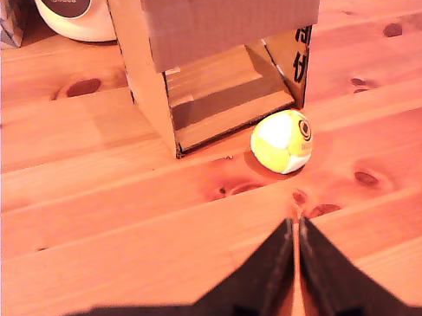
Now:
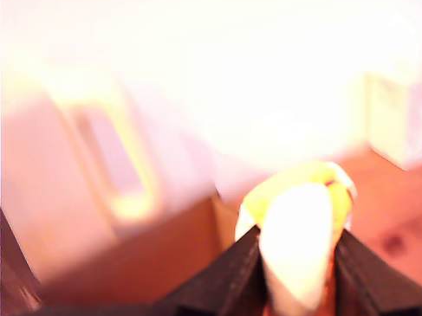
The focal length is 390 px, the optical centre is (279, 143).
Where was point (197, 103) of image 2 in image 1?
out of view
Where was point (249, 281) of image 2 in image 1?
on the gripper
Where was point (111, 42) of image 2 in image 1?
out of view
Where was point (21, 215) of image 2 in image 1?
out of view
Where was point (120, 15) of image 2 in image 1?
out of view
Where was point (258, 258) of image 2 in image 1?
on the gripper
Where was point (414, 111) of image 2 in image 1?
out of view
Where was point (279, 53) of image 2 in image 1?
out of view
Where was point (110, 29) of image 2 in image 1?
out of view
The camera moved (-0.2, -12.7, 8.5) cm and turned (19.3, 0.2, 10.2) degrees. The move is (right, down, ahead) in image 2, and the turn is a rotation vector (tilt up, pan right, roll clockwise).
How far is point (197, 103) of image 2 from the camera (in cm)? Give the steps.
Same point in image 1: out of view, so can't triangulate
Depth: about 53.3 cm
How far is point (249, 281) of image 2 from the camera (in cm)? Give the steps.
Same point in image 1: it moves with the camera, so can't triangulate
Depth: about 9.3 cm
